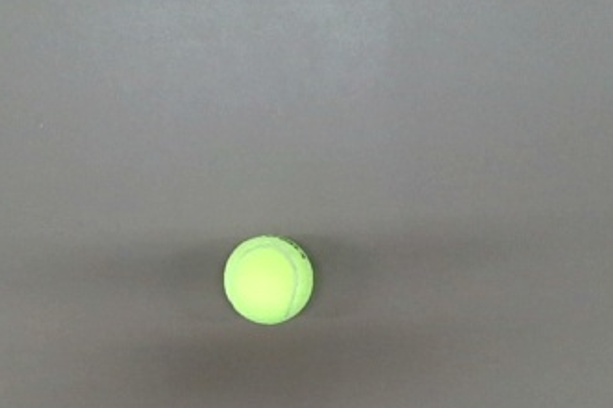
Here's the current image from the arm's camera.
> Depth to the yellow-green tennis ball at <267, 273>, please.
486 millimeters
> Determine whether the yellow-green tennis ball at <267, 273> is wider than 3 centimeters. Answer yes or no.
yes
